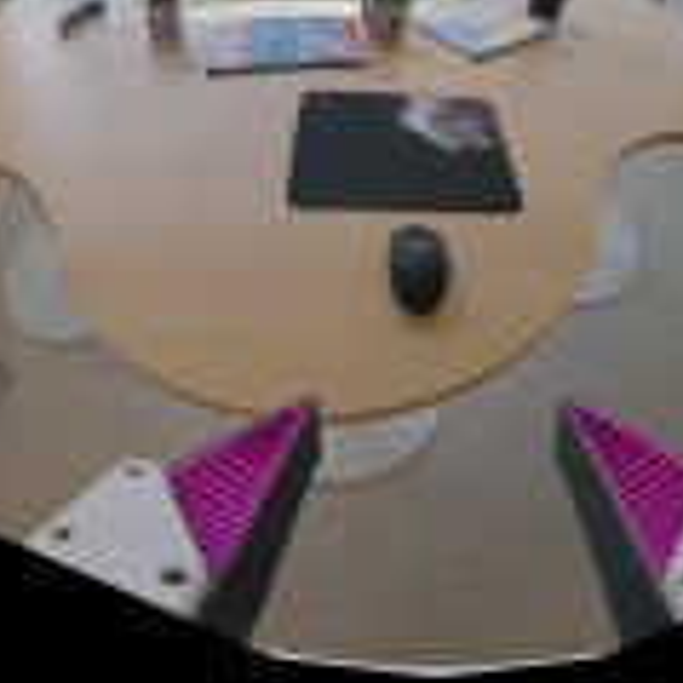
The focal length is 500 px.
I want to know how far the point at pixel [198, 243] is from the camera. Answer in mm.

554

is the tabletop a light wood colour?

Yes, light wood

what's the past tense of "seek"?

Sought

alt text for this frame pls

An open gripper with magenta ribbed fingers faces a wooden table holding a black computer mouse and a dark mouse pad.

how far apart the point at pixel [198, 243] and the dark mouse at pixel [416, 266]
Answer in mm.

250

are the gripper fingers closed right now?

No, they're open

